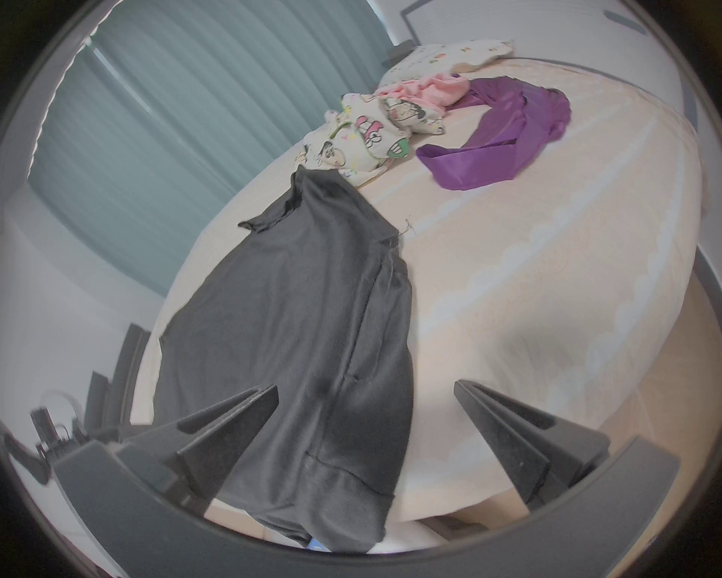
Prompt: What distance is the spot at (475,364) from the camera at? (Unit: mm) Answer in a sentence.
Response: The camera is 90 millimeters from the spot at (475,364).

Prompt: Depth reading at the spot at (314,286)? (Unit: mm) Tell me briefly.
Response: Depth: 173 millimeters.

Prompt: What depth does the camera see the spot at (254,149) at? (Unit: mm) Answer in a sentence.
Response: That's 1153 millimeters.

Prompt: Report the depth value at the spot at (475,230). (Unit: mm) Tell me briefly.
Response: About 130 millimeters from the camera.

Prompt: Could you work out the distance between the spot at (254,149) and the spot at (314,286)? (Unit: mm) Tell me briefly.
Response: Straight line: 1616 millimeters.

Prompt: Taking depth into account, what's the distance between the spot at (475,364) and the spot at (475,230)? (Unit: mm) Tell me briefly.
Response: 96 millimeters or so.

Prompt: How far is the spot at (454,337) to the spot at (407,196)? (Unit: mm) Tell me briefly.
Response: 150 millimeters

